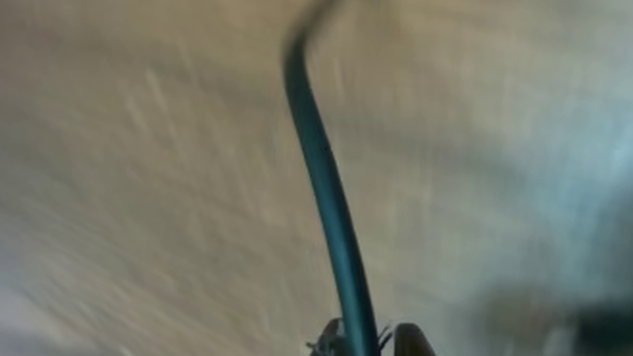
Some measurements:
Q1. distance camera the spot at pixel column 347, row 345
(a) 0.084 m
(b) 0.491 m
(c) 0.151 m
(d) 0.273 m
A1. a

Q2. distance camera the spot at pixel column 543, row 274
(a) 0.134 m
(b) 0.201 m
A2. a

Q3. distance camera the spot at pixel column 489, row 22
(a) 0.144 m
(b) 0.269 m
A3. a

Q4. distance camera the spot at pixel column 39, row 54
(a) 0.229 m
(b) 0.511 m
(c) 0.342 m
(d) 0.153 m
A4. a

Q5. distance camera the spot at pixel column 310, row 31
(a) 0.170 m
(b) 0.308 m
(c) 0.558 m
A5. a

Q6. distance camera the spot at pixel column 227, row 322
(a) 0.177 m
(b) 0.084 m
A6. a

